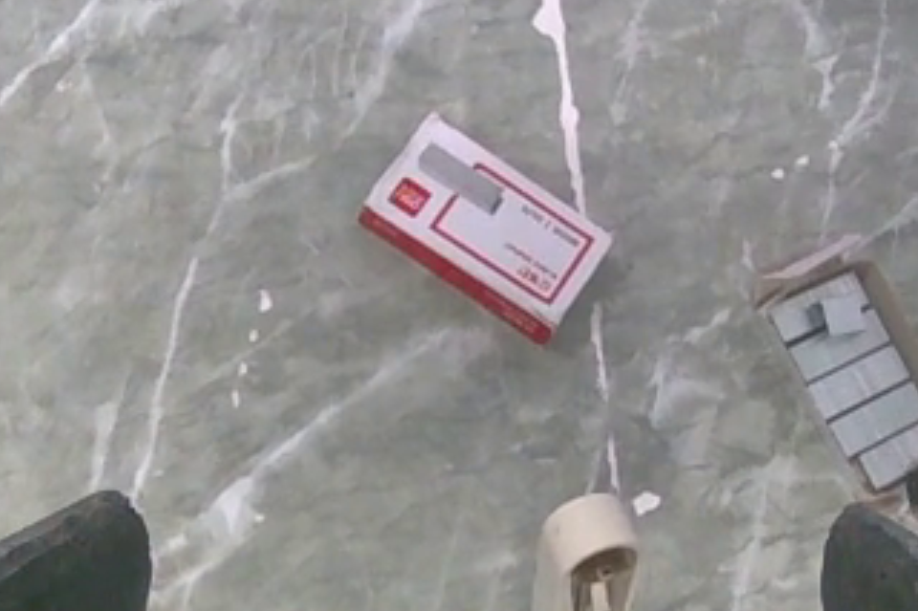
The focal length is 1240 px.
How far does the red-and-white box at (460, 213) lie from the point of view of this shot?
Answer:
37.1 centimeters
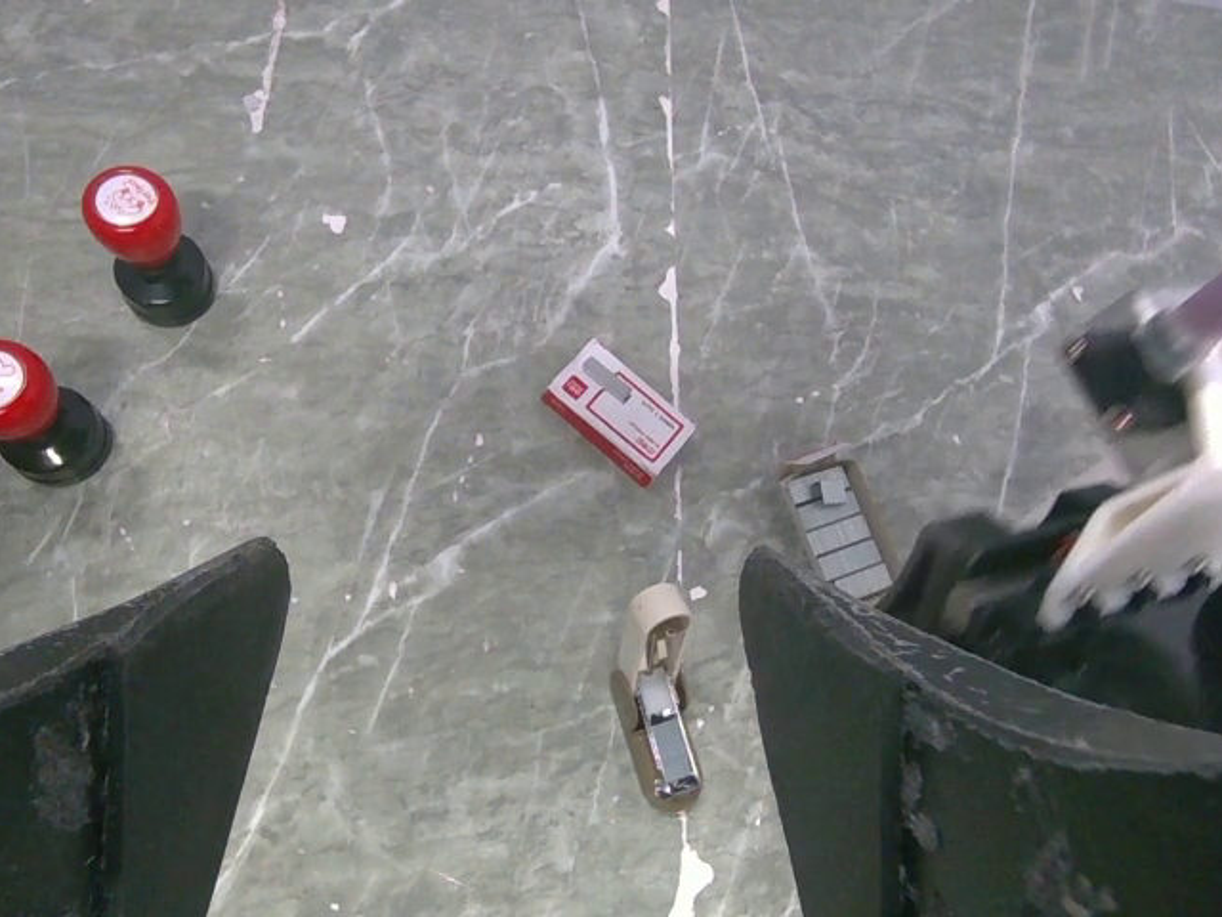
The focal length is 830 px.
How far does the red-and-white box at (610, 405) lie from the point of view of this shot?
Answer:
40.3 centimeters
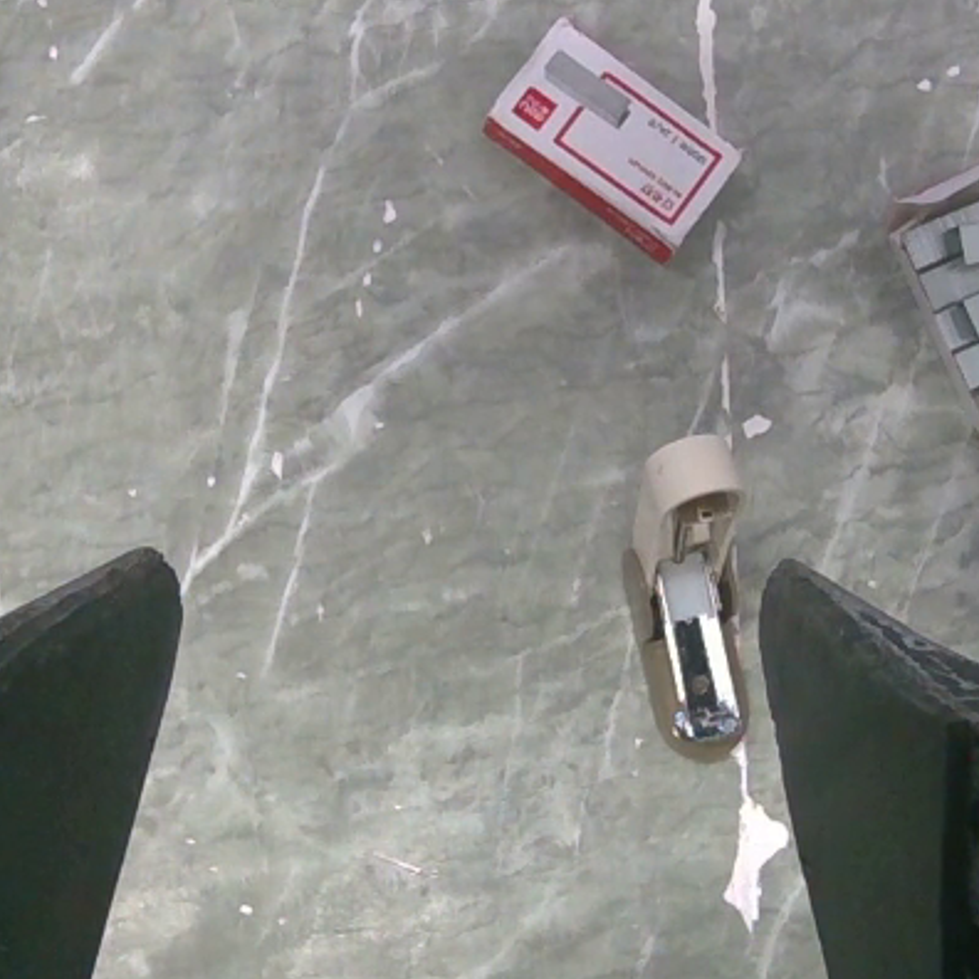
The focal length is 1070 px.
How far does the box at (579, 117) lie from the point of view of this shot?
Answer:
31.3 centimeters
